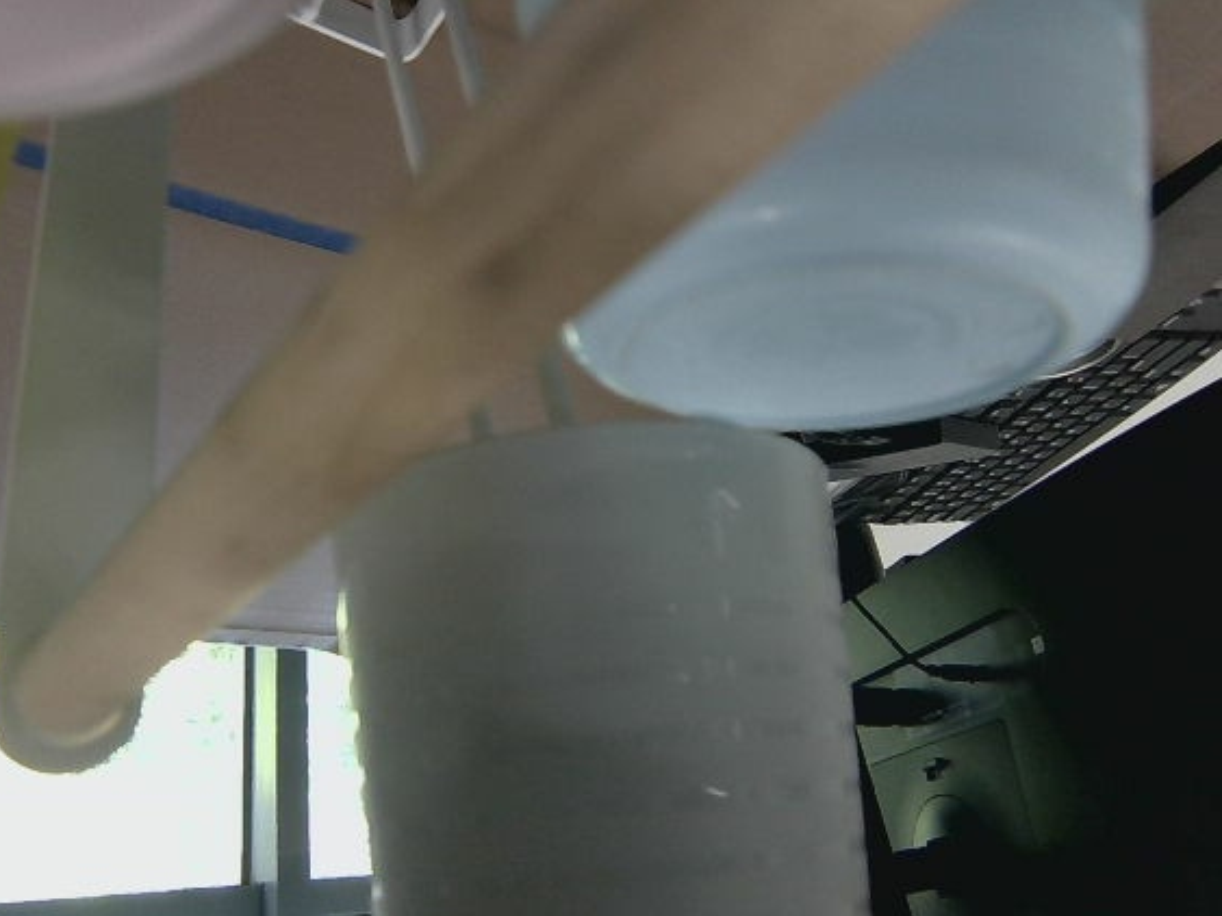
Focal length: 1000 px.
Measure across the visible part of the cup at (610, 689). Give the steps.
Real span ≈ 5.7 cm
Endpoints: (358, 715), (844, 666)
Span in the image = √((844 - 358)² + (715 - 666)²) = 488 px
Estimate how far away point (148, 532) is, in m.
0.091
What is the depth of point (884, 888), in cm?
48.6
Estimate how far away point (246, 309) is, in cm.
34.2
